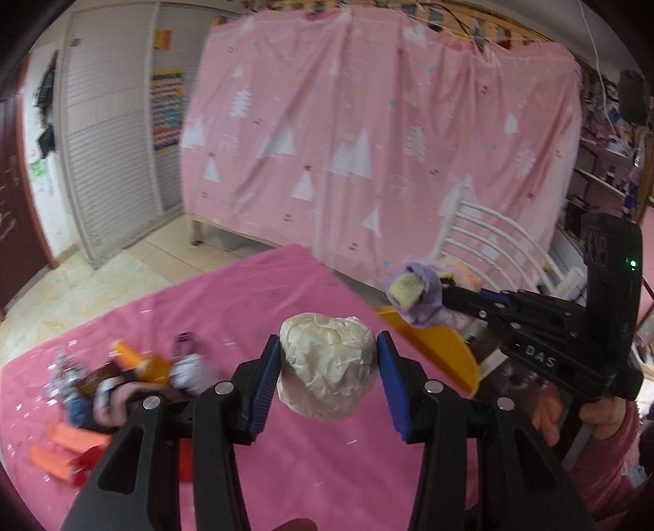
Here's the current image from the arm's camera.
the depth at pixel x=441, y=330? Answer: 0.453 m
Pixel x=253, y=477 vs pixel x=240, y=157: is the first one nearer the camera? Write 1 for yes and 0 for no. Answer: 1
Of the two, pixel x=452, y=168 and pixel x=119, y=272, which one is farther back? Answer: Pixel x=119, y=272
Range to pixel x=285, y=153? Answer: 1.071 m
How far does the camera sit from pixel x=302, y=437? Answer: 0.176 m
